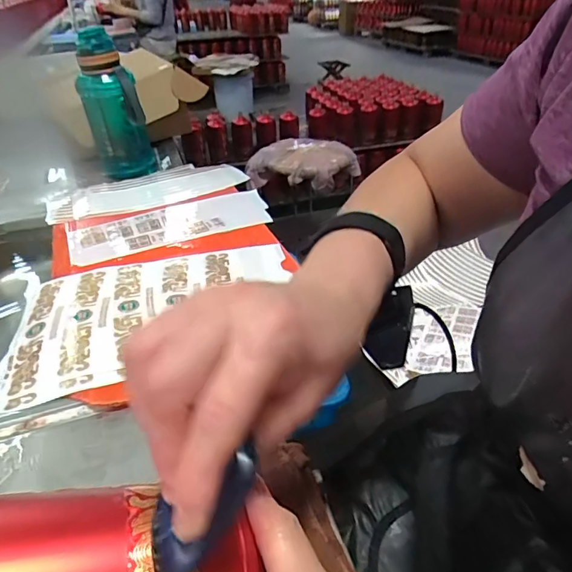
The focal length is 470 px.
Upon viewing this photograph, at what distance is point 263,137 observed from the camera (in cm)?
214.1

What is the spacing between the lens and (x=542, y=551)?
261mm

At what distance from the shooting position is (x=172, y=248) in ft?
1.970

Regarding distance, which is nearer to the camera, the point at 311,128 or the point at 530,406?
the point at 530,406

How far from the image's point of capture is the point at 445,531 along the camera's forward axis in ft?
1.054

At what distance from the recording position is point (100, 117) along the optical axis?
796 millimetres

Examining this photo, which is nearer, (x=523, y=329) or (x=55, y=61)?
(x=523, y=329)

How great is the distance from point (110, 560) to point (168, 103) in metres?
0.898

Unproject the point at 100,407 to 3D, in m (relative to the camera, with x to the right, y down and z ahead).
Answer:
(-0.155, 0.101, 0.393)

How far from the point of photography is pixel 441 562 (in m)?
0.330

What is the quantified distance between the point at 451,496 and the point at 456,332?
0.585 meters

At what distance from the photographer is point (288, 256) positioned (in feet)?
1.874

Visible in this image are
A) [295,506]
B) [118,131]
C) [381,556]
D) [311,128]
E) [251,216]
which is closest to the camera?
[295,506]

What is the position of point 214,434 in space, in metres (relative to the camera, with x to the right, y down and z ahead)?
(-0.027, 0.055, 0.175)

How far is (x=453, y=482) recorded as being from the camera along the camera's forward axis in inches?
12.39

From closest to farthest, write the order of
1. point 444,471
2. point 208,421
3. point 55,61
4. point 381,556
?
point 208,421, point 444,471, point 381,556, point 55,61

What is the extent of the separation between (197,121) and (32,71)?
82.9cm

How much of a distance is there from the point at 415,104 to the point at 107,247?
6.531ft

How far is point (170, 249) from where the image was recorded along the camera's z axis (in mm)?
601

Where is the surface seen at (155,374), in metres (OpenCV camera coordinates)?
(-0.050, 0.034, 0.181)

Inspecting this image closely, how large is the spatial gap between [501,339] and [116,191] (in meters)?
0.675

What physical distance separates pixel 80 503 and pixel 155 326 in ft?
0.292
